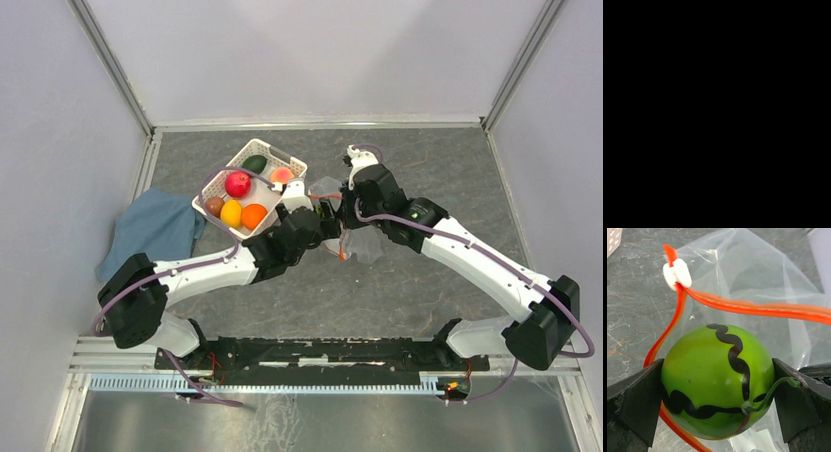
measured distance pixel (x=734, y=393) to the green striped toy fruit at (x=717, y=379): 12 millimeters
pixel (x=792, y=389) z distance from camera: 102 millimeters
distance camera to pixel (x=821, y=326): 535 millimeters
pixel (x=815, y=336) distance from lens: 505 millimeters
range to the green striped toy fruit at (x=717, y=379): 98 millimeters
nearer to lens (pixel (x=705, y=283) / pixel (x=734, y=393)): Pixel (x=734, y=393)
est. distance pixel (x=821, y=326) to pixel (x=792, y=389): 512 millimeters
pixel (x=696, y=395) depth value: 99 millimeters
